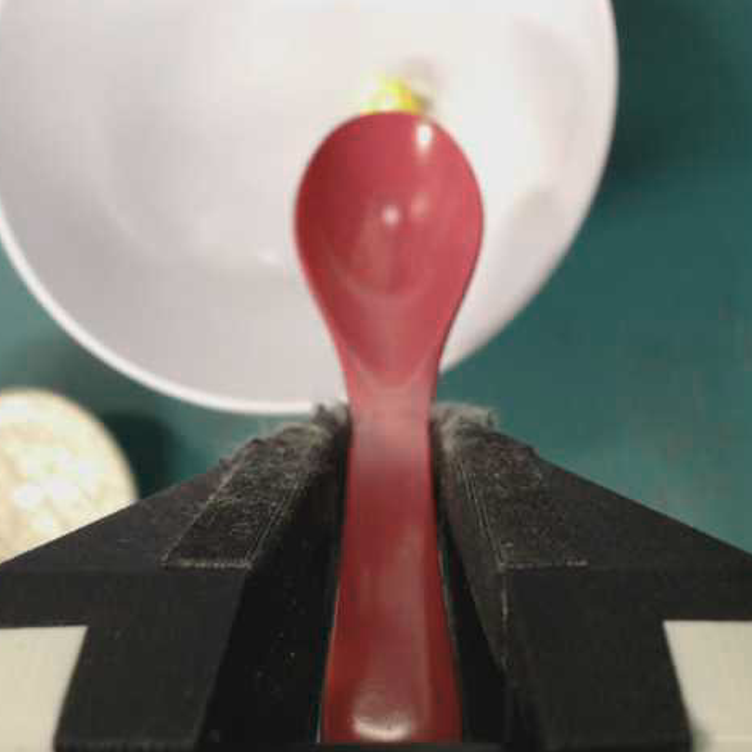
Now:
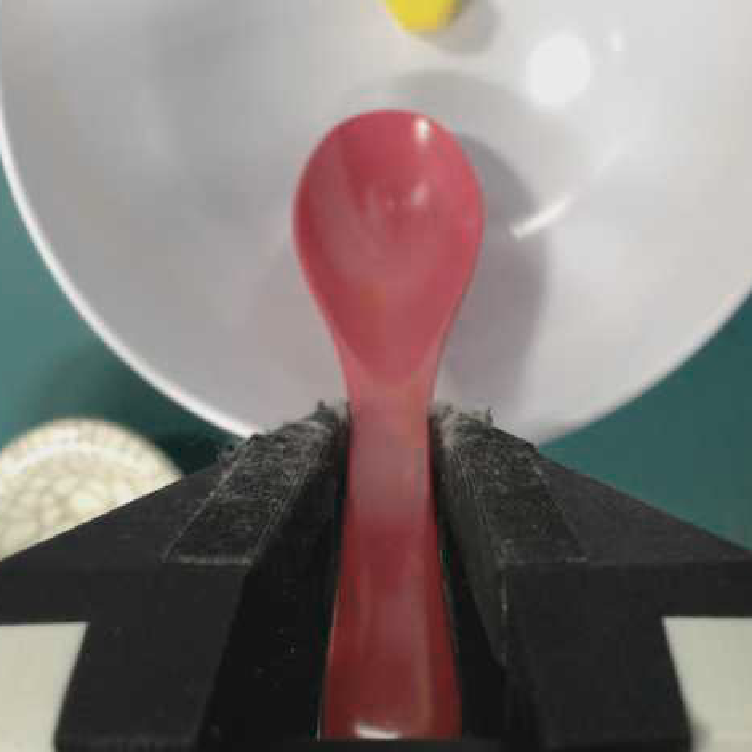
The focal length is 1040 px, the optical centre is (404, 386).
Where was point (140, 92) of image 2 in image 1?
[92, 120]
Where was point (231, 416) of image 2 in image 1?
[147, 375]
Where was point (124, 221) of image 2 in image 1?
[72, 221]
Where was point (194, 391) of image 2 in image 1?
[119, 354]
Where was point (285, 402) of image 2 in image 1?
[193, 367]
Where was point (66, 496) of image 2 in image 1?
[14, 458]
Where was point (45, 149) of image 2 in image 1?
[12, 160]
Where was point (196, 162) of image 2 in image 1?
[136, 179]
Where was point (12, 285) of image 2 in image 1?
out of view
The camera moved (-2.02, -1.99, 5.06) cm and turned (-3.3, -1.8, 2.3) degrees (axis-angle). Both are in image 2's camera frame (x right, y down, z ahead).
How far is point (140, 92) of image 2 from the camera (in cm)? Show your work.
Same point in image 1: (92, 120)
Lens distortion: small
Corrected for the turn = (92, 120) rotated by (3.3, 1.8, -2.3) degrees = (111, 70)
Parallax in x = 111 − 140 = -29 px
Pixels from centre = 111 − 404 = -293 px
Depth = (focal length × move right − pixels from centre × move ahead) / parallax = (1040 × (-2.02) − (-293) × 5.06) / (-29) = (-2100.8 − (-1482.58)) / (-29) = -618.22 / (-29) = 21.3 cm
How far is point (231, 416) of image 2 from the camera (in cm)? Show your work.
Same point in image 1: (147, 375)
Lens distortion: small
Corrected for the turn = (147, 375) rotated by (3.3, 1.8, -2.3) degrees = (180, 325)
Parallax in y = 325 − 416 = -91 px
Pixels from centre = 325 − 386 = -61 px
Depth = (focal length × move down − pixels from centre × move ahead) / parallax = (1040 × (-1.99) − (-61) × 5.06) / (-91) = (-2069.6 − (-308.66)) / (-91) = -1760.94 / (-91) = 19.4 cm
